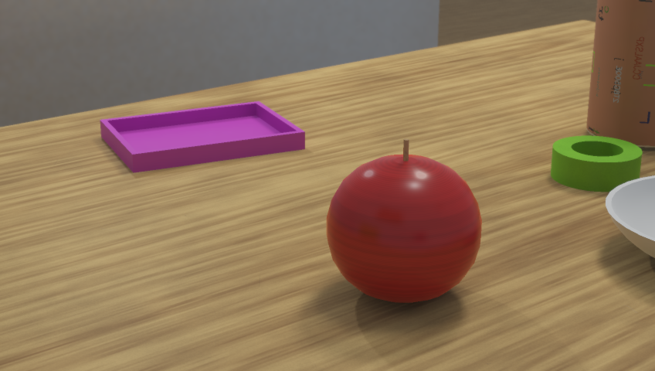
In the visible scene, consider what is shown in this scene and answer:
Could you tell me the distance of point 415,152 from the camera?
28.78 inches

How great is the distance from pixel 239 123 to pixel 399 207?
326mm

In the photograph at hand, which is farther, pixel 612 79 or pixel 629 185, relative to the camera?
pixel 612 79

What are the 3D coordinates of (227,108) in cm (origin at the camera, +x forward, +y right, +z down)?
(79.3, -7.4, -5.6)

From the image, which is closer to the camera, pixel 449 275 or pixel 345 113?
pixel 449 275

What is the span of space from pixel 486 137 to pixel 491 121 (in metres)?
0.042

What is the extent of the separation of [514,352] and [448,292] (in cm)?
6.4

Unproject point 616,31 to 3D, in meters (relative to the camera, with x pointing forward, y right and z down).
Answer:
(0.718, 0.193, -0.103)

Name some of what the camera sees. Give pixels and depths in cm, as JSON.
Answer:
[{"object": "tray", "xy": [200, 136], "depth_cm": 75.4}]

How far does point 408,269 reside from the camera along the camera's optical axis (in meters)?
0.480

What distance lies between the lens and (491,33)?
4277 mm

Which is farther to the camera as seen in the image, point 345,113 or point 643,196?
point 345,113

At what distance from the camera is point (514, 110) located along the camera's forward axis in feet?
2.728

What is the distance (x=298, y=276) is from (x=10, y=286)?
5.58 inches

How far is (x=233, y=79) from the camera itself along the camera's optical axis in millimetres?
1190

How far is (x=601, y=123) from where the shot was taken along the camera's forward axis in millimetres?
745

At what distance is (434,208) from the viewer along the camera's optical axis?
479mm

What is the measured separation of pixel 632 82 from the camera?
720 millimetres
